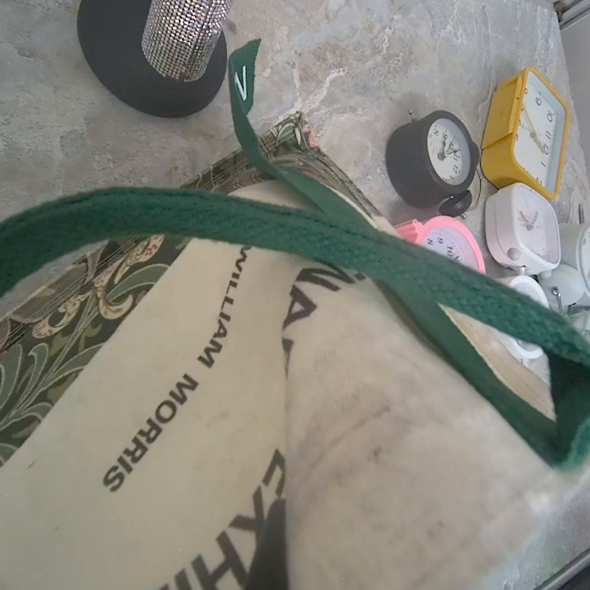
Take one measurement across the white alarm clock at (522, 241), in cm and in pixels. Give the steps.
Physical size ≈ 10.1 cm
Opposite edges: (514, 184), (528, 273)
Size in pixels = √((528 - 514)² + (273 - 184)²) = 90 px
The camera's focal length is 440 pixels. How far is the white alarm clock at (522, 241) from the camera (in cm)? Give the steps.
Depth = focal length × physical size / size in pixels = 440 × 10.1 / 90 = 49.4 cm
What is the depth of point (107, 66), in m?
0.32
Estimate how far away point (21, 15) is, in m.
0.30
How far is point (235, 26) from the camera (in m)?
0.38
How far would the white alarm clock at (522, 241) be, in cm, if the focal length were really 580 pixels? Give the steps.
Depth = focal length × physical size / size in pixels = 580 × 10.1 / 90 = 65.1 cm
